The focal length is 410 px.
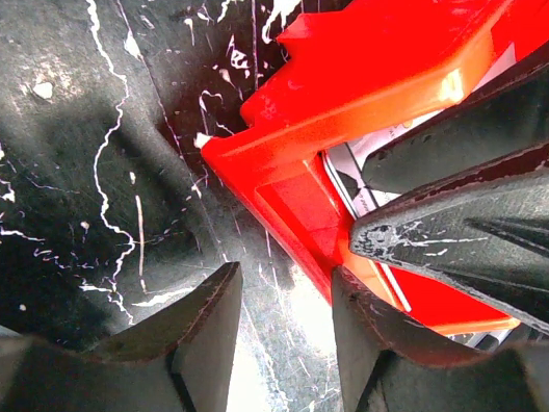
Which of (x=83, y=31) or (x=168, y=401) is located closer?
(x=168, y=401)

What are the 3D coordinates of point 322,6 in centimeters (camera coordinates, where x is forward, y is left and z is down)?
(15.2, -1.8, -7.4)

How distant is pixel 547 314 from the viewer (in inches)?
4.32

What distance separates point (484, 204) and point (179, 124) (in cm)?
9.4

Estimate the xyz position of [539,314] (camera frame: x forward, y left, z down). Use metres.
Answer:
(0.110, -0.075, 0.031)

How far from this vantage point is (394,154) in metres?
0.143

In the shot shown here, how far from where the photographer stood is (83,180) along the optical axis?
0.400ft

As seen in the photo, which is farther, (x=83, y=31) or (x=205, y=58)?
(x=205, y=58)

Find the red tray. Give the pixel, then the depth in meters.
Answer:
[371,80], 0.098 meters

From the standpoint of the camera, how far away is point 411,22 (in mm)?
110

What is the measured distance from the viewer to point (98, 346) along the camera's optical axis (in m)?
0.075

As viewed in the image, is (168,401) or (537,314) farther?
(537,314)

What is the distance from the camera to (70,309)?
130 mm

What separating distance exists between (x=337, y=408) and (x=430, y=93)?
8.37 inches

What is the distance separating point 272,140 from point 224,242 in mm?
60

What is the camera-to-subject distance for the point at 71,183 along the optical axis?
120 mm

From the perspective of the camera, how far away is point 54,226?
0.121 m

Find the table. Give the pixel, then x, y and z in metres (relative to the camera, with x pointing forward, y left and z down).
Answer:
(80, 175), at (0.121, 0.057, -0.009)

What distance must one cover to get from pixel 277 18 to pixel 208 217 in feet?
0.245
